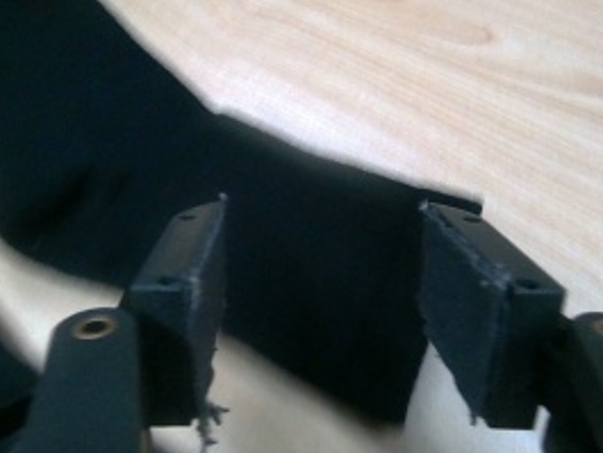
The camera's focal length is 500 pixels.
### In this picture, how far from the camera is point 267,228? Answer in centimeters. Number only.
16.2

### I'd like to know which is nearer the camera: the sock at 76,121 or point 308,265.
point 308,265

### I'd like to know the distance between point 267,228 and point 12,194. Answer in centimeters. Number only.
9.3

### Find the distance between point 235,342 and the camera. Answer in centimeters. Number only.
14.3

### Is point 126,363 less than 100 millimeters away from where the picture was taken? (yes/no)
yes

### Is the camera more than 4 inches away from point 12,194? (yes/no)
yes

